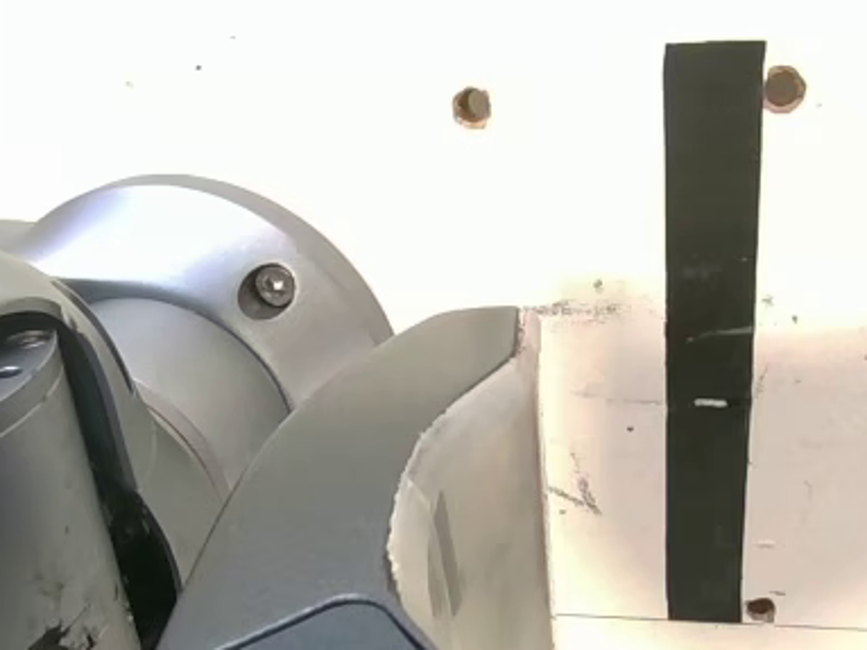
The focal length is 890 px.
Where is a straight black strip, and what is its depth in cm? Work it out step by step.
Location: (711, 329)
Endpoints: (665, 329), (751, 332)
Apparent size = sqrt((751 - 665)^2 + (332 - 329)^2) = 86 px
Physical size: about 1.8 cm
Depth = focal length * physical size / apparent size = 890 * 1.8 / 86 = 18.6 cm
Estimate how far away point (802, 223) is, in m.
0.170
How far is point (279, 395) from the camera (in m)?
0.172
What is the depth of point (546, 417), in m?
0.200
